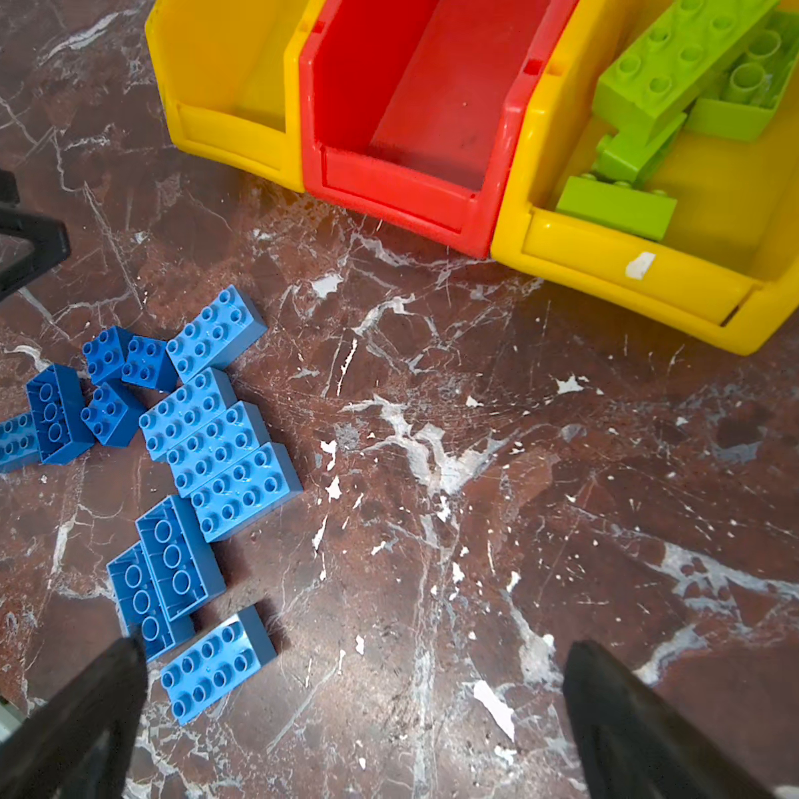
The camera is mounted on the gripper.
The side of the gripper that the light blue lego near <226, 658> is on is the left.
Measured sideways from the fingers, the position of the lime green brick near <722, 118> is eighteen centimetres to the right.
For alignment with the lime green lego near <616, 206>, the direction of travel is right.
For the fingers to point right at the lime green lego near <616, 206>, the wrist-cam view says move up.
The gripper's remaining advance to be level with the lime green brick near <722, 118> is eighteen centimetres.
The approach-axis offset between the TCP and the lime green lego near <616, 206> is sixteen centimetres.
